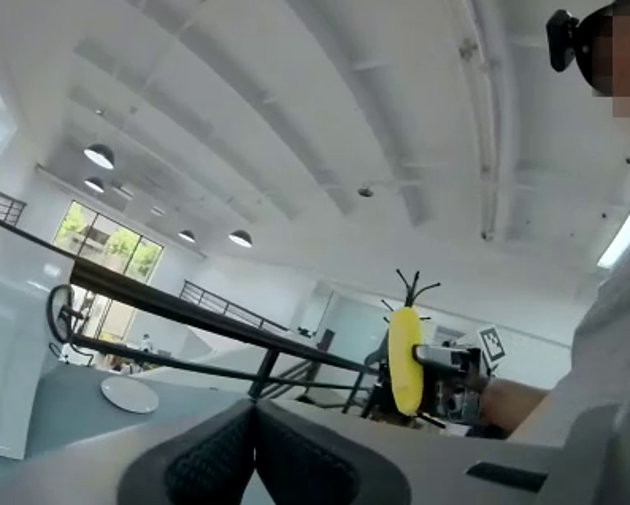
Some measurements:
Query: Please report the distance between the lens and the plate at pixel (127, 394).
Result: 16.2 in
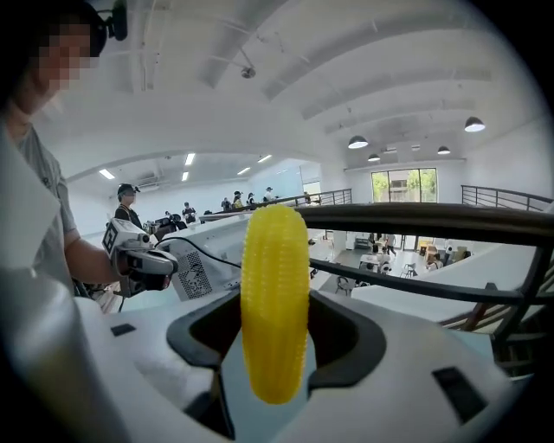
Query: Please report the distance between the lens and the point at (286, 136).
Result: 123.1 in
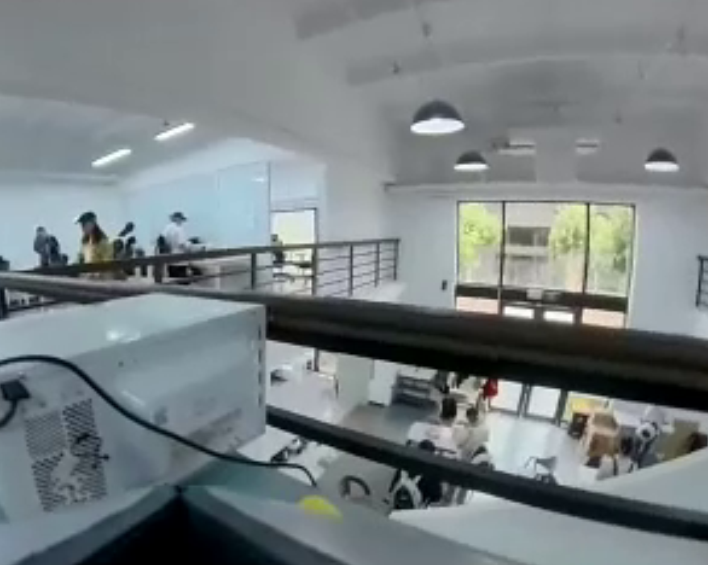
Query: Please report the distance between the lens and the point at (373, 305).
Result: 21.7 in
